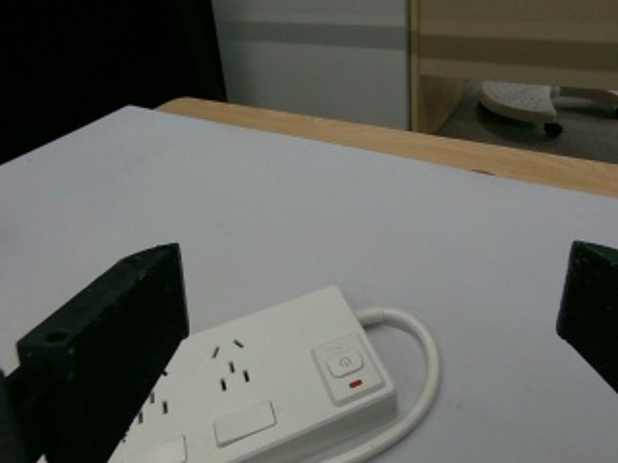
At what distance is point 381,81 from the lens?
4.827 ft

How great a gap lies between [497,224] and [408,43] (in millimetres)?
1208

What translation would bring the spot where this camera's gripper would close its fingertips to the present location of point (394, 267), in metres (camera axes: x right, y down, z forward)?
(0.049, 0.020, 0.199)

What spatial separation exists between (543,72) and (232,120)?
1065 millimetres

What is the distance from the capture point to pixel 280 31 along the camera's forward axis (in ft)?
5.06

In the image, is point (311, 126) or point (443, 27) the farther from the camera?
point (443, 27)

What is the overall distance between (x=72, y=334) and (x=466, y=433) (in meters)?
0.21

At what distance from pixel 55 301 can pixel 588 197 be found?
1.448ft

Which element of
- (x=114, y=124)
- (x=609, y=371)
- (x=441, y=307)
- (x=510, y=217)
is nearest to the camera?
(x=609, y=371)

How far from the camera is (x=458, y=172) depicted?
39.8 cm

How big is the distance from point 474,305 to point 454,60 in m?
1.28

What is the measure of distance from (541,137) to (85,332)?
1794 millimetres

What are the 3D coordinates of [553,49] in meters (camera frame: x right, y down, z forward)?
(0.713, -0.533, 1.174)

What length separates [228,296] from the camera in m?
0.31

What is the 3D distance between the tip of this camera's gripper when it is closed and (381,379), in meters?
0.12

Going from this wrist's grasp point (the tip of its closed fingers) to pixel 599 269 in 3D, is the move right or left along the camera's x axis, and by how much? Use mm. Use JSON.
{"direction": "right", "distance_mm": 42}

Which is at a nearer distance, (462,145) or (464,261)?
(464,261)

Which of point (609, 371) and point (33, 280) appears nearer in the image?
point (609, 371)

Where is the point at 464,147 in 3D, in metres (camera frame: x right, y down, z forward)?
(0.179, -0.097, 0.471)

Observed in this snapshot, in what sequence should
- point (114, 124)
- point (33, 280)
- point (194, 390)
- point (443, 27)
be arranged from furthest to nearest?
point (443, 27)
point (114, 124)
point (33, 280)
point (194, 390)

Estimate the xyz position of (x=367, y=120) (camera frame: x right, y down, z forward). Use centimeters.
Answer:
(22.5, -42.1, 157.9)

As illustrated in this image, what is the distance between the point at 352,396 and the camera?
8.18 inches

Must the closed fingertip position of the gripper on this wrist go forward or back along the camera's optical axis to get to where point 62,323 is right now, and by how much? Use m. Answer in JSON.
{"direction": "back", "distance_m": 0.046}

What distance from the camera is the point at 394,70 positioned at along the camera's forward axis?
1.43 meters

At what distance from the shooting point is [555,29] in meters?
1.14

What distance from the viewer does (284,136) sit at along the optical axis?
1.695ft

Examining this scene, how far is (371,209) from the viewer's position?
1.221 feet
